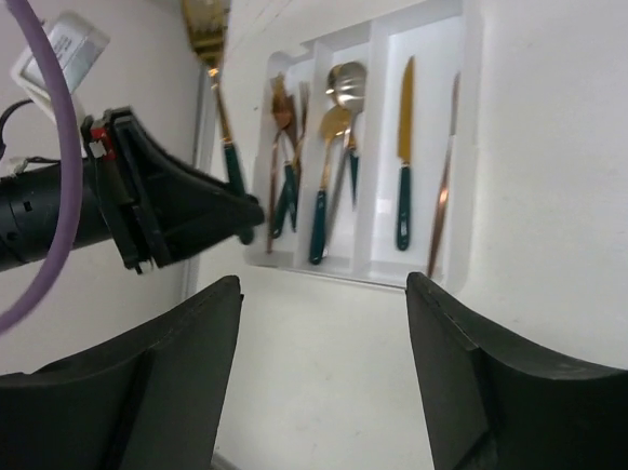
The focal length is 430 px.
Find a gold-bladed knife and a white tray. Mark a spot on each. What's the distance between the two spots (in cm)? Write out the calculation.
Gold-bladed knife: pixel (409, 76), depth ≈ 42.8 cm
White tray: pixel (438, 30), depth ≈ 41.4 cm
Offset in the image plane ≈ 4.8 cm
Depth offset = 42.8 − 41.4 = 1.4 cm
Distance = √(offset in the image plane² + depth offset²) = √(4.8² + 1.4²) = 5.0 cm
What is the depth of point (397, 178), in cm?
42.8
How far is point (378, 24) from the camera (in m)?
0.433
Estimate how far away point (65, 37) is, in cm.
22.4
